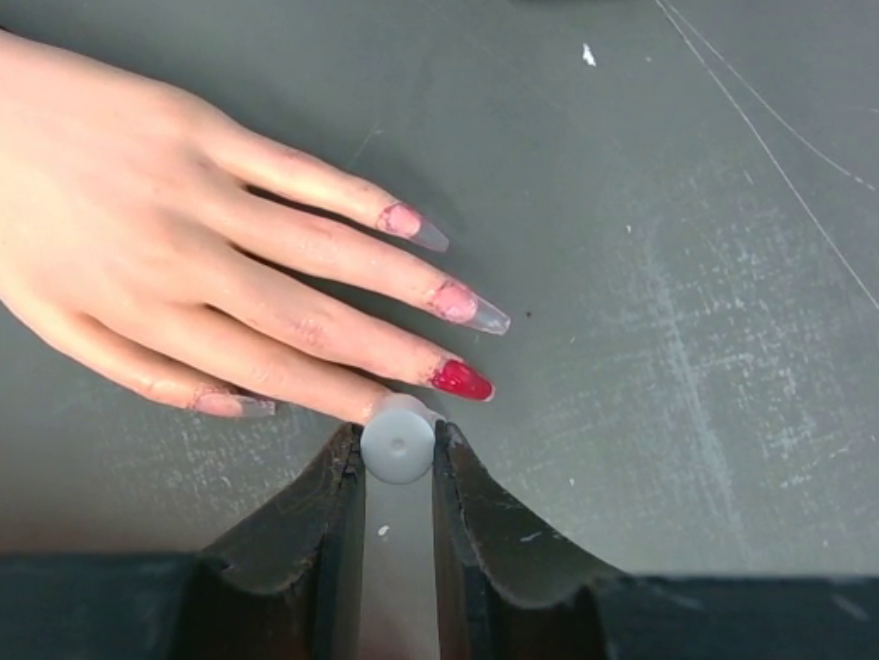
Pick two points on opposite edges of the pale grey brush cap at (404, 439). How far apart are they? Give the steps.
True size: about 1.3 cm
Edges: (363, 432), (432, 445)
Size in pixels = sqrt((432 - 363)^2 + (445 - 432)^2) = 70 px
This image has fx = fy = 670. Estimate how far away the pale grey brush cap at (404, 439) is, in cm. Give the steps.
Distance from the camera = focal length * true size / size in pixels = 670 * 1.3 / 70 = 12.4 cm
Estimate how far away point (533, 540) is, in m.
0.079
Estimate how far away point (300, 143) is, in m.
0.205
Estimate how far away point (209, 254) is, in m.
0.178
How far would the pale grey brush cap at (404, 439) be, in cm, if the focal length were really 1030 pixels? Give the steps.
Distance from the camera = focal length * true size / size in pixels = 1030 * 1.3 / 70 = 19.1 cm
